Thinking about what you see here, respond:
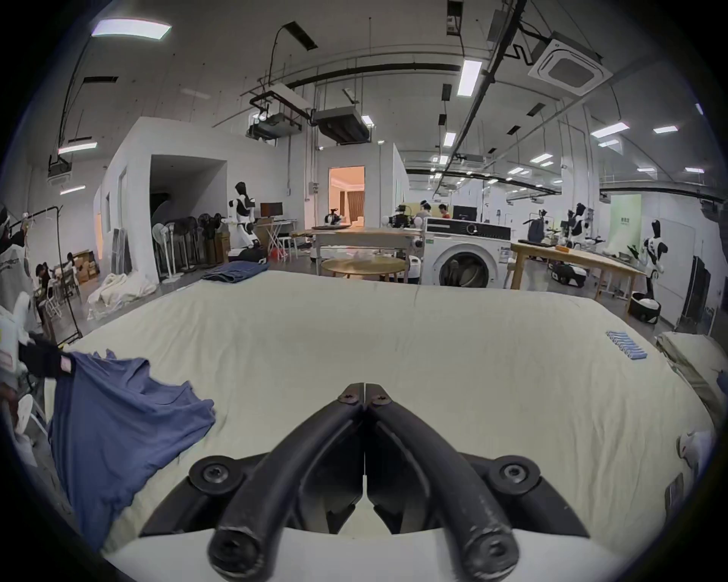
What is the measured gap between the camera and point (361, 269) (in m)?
1.720

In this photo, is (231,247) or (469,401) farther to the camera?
(231,247)

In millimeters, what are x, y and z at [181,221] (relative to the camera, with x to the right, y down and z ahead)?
(-3620, -1383, 3137)

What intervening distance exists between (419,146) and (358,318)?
9.522m

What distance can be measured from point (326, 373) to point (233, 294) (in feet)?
1.834

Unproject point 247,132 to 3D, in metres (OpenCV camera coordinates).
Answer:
(-3.176, -4.317, 4.273)

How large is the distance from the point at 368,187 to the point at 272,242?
330.4cm

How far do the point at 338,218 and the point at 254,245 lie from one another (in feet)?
5.220

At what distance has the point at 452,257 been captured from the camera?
1340 millimetres

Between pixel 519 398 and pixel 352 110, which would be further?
pixel 352 110

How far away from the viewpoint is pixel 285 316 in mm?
593

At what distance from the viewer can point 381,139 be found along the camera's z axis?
7736 millimetres

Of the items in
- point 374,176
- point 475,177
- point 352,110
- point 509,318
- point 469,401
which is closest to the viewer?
point 469,401

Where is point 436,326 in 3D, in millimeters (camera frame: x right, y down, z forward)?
(198, 97, 559)

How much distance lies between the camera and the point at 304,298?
0.730m

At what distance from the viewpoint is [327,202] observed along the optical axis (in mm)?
6276

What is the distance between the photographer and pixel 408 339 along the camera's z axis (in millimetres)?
501

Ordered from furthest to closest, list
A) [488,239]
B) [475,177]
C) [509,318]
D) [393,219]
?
[475,177] > [393,219] > [488,239] > [509,318]

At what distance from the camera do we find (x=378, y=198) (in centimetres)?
595.2

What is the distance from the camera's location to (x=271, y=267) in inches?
144.12

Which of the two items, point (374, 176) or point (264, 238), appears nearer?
point (264, 238)

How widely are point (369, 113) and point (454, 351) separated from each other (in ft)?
29.984

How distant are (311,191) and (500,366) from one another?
6.671 metres
